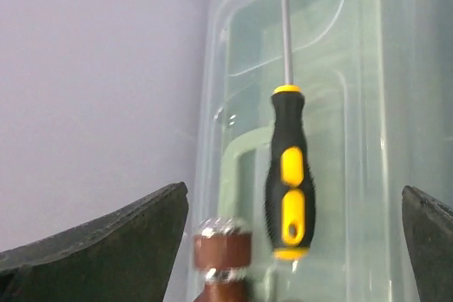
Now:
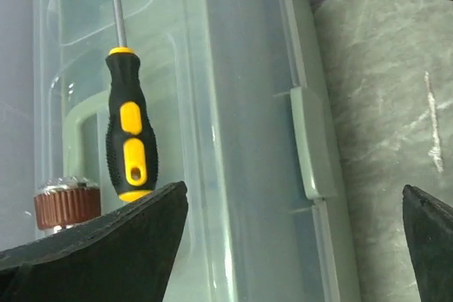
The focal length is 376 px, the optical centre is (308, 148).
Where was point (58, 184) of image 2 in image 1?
[215, 225]
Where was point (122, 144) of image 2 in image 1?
[282, 196]
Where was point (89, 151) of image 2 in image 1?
[245, 188]
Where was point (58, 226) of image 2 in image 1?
[211, 269]
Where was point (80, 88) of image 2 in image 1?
[241, 120]
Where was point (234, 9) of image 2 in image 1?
[413, 43]
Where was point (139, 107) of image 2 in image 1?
[301, 153]
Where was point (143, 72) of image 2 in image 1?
[307, 111]
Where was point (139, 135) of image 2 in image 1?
[299, 187]
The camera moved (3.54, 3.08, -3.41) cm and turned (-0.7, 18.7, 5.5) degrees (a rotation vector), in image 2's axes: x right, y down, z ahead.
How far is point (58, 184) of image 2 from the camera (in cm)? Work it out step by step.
Match in image 1: (215, 225)
Lens distortion: small
Without the rotation = (215, 225) rotated by (0.7, -18.7, -5.5) degrees = (78, 247)
Disparity in y = 247 - 184 = 63 px
Pixels from centre = 247 - 148 = 99 px
Depth = (focal length · move down - pixels from centre · move ahead) / disparity = (376 · 3.08 - 99 · (-3.41)) / 63 = (1158.08 - (-337.59)) / 63 = 1495.67 / 63 = 23.7 cm
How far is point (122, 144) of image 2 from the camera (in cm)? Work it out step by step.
Match in image 1: (282, 196)
Lens distortion: small
Without the rotation = (282, 196) rotated by (0.7, -18.7, -5.5) degrees = (157, 204)
Disparity in y = 204 - 144 = 60 px
Pixels from centre = 204 - 148 = 56 px
Depth = (focal length · move down - pixels from centre · move ahead) / disparity = (376 · 3.08 - 56 · (-3.41)) / 60 = (1158.08 - (-190.96)) / 60 = 1349.04 / 60 = 22.5 cm
